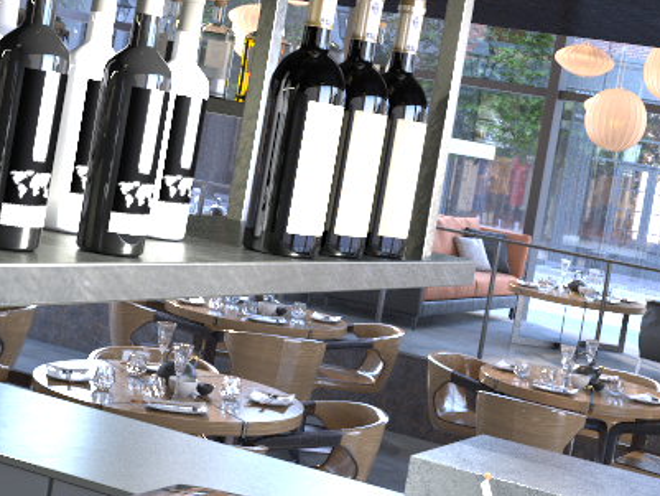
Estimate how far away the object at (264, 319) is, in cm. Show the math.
Opposite edges: (239, 319), (288, 320)
Actual size: about 27.9 cm
Size in the image = sqrt((288 - 239)^2 + (320 - 319)^2) = 49 px
Focal length: about 1460 px
Depth = focal length * actual size / size in the image = 1460 * 27.9 / 49 = 831.3 cm
